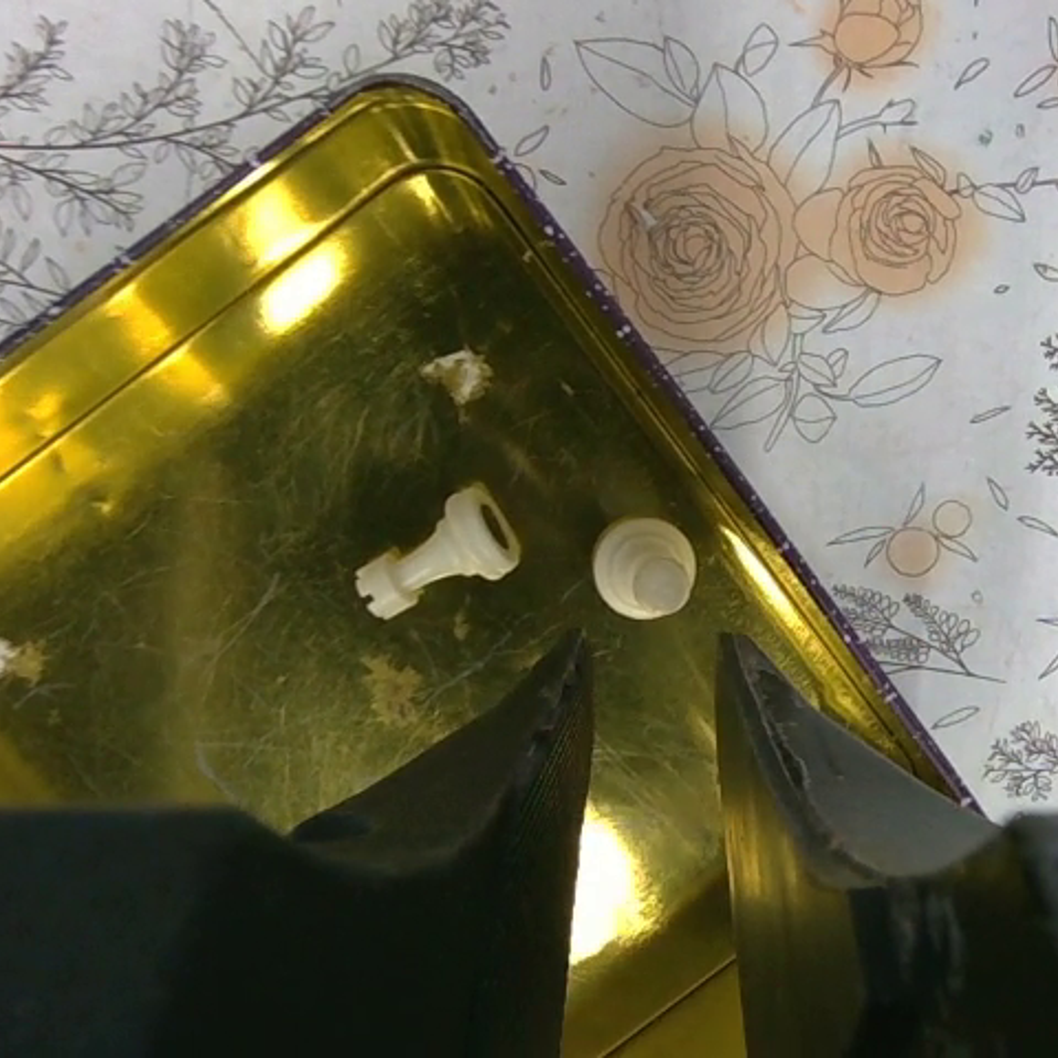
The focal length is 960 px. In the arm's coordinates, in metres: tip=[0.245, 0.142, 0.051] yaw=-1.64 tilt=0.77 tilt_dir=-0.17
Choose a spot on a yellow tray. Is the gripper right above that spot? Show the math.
Yellow tray: at (45, 618)
Spot straight below the gripper: (645, 626)
Error right in the image ≈ -0.114 m
Error up in the image ≈ 0.000 m
Image right, in the arm's axes = (cos(yaw), sin(yaw)) = (cos(-1.64), sin(-1.64)) = (-0.069, -0.998)
Image up, in the arm's axes = (-sin(yaw), cos(yaw)) = (0.998, -0.069)
Move = error right × image right + error up × image up = -0.114 × (-0.069, -0.998) + 0.000 × (0.998, -0.069) = (0.008, 0.114) m
New position = tip + move = (0.245, 0.142) + (0.008, 0.114) = (0.253, 0.256) m
Distance to move = √(0.008² + 0.114²) = 0.114 m
Lined up (within 0.02 m)? 0.114 ≥ 0.02, so no
